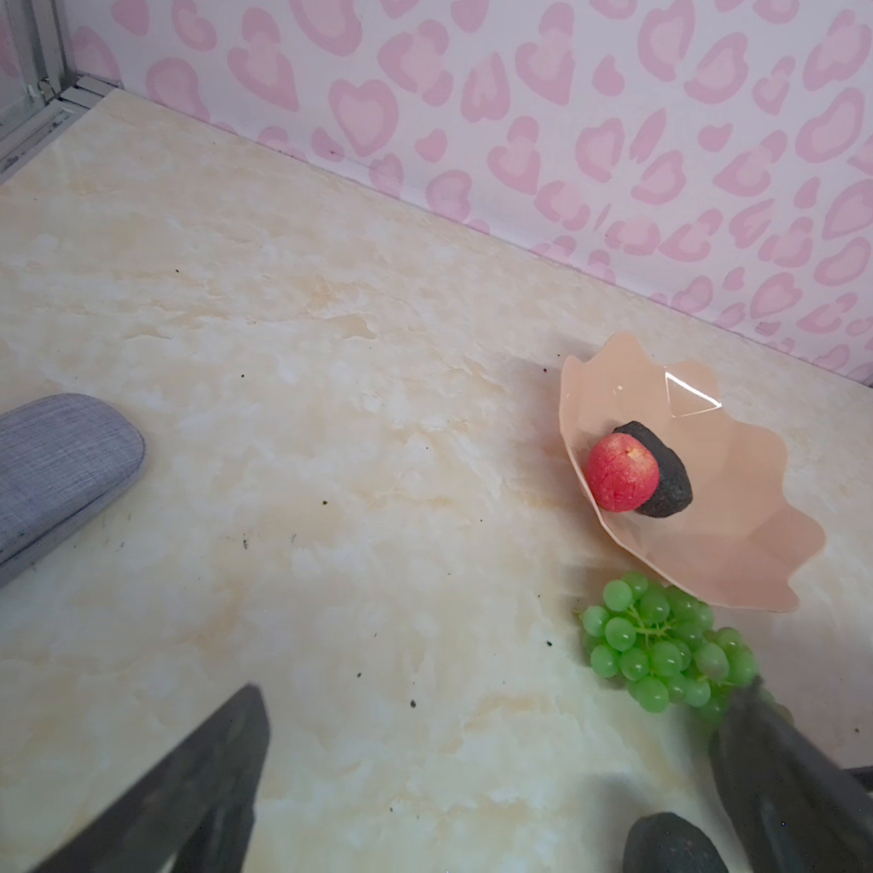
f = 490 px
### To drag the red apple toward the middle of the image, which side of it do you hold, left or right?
Left.

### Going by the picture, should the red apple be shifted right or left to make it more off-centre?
Right.

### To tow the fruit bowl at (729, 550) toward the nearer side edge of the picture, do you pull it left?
No.

